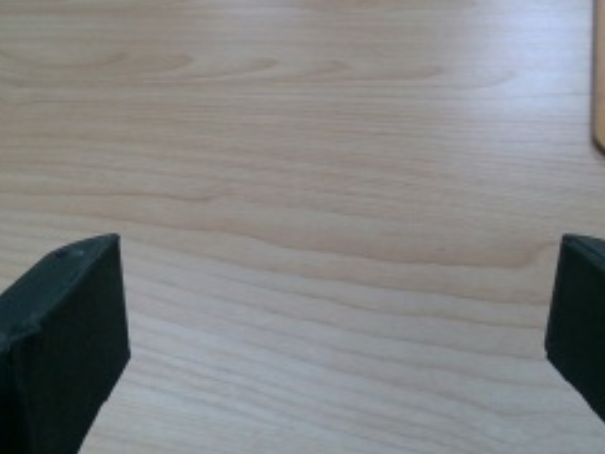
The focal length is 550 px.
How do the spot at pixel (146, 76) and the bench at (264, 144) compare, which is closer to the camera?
the bench at (264, 144)
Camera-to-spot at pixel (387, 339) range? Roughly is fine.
roughly 184mm
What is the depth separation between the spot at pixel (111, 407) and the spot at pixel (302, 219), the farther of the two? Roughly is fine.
roughly 38mm
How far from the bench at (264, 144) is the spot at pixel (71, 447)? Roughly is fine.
roughly 187mm
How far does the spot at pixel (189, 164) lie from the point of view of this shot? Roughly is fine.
roughly 248mm
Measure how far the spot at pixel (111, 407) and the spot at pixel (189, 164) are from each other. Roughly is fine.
roughly 112mm
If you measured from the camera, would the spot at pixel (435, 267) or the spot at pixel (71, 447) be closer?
the spot at pixel (71, 447)
